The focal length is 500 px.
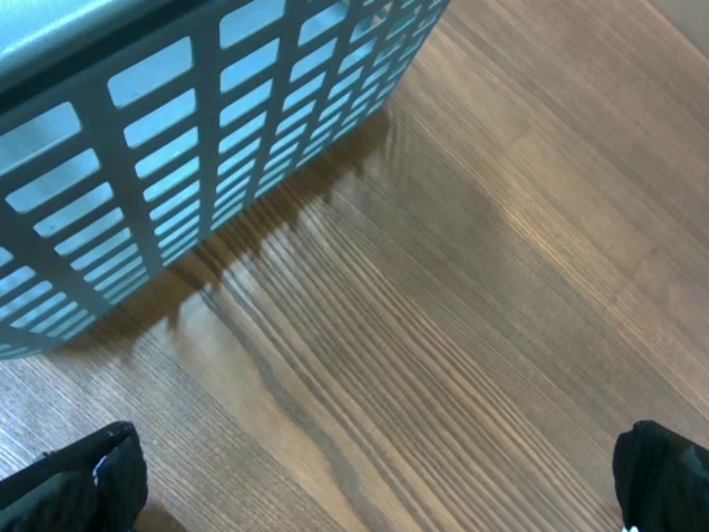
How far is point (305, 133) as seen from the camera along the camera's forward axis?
0.30 metres

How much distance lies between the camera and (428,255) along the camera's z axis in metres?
0.40

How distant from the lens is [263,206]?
38.7 centimetres

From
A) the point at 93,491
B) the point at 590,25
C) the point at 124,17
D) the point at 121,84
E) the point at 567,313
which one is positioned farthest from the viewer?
the point at 590,25

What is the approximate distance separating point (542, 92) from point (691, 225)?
0.20 metres

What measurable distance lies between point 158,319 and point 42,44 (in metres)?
0.26

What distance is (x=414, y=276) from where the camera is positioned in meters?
0.40

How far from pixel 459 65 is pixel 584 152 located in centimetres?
14.9

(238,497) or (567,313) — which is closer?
(238,497)

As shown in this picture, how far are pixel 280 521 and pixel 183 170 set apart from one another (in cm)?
23.1

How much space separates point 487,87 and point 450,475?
13.77 inches

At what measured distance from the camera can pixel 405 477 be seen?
346mm

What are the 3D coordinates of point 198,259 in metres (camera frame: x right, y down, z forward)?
(-0.110, -0.005, 0.364)

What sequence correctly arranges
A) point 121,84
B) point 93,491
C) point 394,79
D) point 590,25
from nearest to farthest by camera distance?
point 93,491
point 121,84
point 394,79
point 590,25

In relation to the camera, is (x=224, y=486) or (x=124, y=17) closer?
(x=124, y=17)

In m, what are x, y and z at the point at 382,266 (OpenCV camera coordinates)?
(0.022, 0.001, 0.392)

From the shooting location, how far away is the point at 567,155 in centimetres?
47.2

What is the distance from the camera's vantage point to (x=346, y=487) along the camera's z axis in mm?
336

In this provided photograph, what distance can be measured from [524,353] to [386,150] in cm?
20.3

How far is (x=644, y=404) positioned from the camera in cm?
40.4

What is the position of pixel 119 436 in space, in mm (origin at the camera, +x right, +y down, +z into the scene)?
(-41, 30, 91)

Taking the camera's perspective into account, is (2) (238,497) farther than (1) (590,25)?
No

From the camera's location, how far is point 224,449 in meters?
0.33
